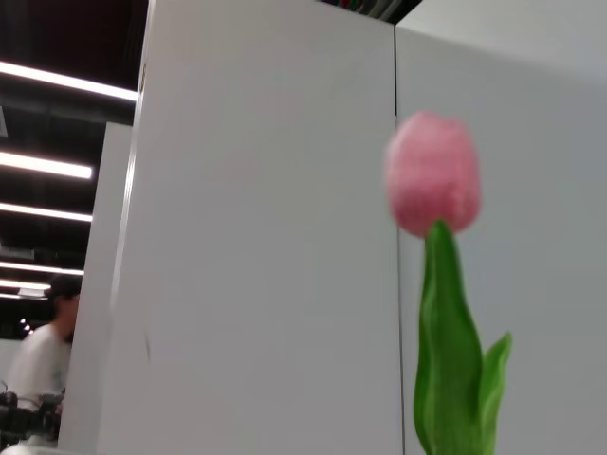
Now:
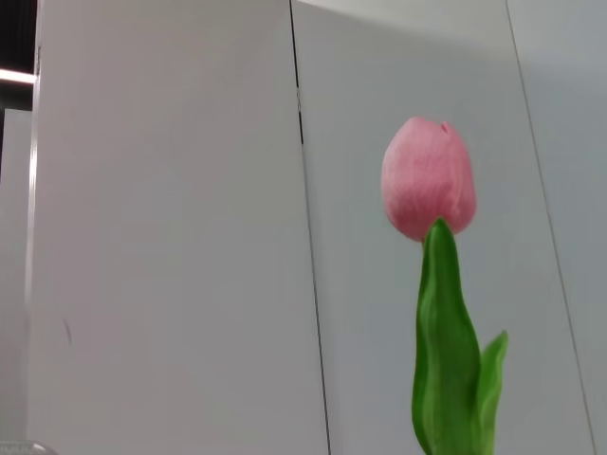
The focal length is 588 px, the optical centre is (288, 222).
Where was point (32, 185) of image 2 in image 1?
[127, 194]
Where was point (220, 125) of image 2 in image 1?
[313, 148]
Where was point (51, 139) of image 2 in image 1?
[149, 152]
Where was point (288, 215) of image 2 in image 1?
[377, 245]
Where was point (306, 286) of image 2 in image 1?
[391, 322]
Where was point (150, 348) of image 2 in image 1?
[225, 370]
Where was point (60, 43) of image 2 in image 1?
[165, 58]
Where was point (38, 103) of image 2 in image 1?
[139, 119]
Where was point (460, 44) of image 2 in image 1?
[580, 76]
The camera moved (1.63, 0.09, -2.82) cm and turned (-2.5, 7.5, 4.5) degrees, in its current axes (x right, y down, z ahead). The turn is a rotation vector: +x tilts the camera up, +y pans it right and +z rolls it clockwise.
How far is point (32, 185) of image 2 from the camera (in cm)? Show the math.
In image 1: (127, 194)
Lens distortion: small
Corrected for the turn = (127, 194) rotated by (2.5, -7.5, -4.5) degrees = (37, 183)
Parallax in x = 37 - 32 = 5 px, too small to triangulate
Estimated depth ≈ 70.9 cm
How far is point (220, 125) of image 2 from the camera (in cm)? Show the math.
In image 1: (313, 148)
Lens distortion: small
Corrected for the turn = (313, 148) rotated by (2.5, -7.5, -4.5) degrees = (229, 123)
Parallax in x = 229 - 220 = 9 px, too small to triangulate
Estimated depth ≈ 85.4 cm
